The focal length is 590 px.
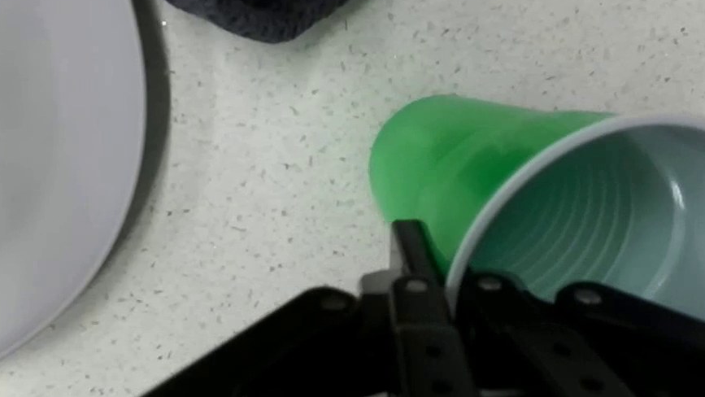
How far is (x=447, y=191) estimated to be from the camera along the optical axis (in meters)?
0.156

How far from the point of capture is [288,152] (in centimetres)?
24.1

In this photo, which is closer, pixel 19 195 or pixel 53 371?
pixel 19 195

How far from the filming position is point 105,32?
7.95 inches

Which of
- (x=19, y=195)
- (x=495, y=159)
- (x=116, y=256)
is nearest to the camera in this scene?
(x=495, y=159)

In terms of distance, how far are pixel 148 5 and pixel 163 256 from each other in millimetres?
102

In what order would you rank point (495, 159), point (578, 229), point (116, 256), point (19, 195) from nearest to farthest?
point (495, 159), point (578, 229), point (19, 195), point (116, 256)

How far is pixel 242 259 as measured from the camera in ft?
0.834

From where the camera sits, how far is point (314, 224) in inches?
10.00

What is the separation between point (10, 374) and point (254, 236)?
12.6 centimetres

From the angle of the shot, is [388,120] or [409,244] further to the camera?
[388,120]

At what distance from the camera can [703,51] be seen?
25.6cm

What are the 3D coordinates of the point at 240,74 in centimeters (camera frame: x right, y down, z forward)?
(-4.4, -4.8, 22.7)

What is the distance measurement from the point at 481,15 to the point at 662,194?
0.100 metres

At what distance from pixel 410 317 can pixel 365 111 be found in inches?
5.58

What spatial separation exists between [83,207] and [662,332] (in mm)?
198

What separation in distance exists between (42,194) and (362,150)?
128mm

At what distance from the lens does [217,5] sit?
172 mm

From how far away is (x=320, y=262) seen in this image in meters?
0.261

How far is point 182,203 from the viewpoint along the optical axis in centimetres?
24.1

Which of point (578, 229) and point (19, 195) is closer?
point (578, 229)

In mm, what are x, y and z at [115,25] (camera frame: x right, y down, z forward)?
(-82, -60, 201)

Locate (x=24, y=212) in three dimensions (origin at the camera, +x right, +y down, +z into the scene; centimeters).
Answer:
(-12.9, 0.6, 22.6)
